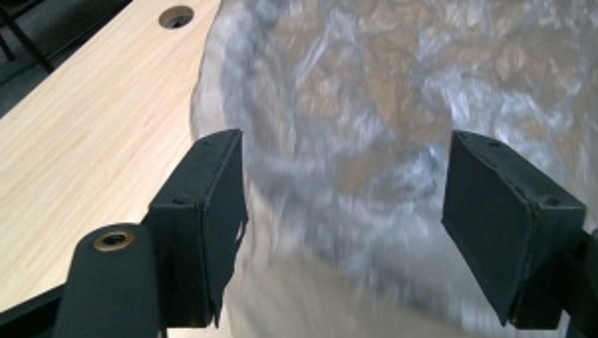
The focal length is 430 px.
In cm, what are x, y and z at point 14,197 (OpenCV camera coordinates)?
(-29.6, 3.0, 45.7)

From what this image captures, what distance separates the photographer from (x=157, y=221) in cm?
7.4

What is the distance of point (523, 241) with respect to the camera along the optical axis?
0.075 meters

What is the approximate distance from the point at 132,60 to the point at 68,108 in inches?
3.80

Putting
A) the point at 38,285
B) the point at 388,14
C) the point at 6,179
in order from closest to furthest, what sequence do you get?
1. the point at 388,14
2. the point at 38,285
3. the point at 6,179

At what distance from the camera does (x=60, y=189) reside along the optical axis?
1.501 ft

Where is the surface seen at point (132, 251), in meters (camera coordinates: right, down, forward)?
(-0.025, 0.013, 0.067)

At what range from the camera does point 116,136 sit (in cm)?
48.8

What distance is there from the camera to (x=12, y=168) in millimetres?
479

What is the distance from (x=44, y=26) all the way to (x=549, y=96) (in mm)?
1799

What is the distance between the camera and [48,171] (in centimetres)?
47.2

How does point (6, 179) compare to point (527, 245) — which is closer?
point (527, 245)

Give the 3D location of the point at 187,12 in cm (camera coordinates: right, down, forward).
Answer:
(-15.5, -21.8, 59.4)

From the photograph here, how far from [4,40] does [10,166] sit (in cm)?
141.4

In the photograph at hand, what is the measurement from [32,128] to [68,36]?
48.63 inches

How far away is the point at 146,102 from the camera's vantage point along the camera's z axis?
1.677 ft

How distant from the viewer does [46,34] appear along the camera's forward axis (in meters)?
1.558

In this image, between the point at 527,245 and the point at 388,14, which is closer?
the point at 527,245

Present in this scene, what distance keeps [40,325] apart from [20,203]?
0.457 m

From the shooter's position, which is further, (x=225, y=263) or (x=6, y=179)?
(x=6, y=179)

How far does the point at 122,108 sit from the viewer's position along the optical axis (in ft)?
1.673

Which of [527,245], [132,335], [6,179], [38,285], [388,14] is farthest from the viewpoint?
[6,179]

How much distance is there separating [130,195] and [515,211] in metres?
0.424
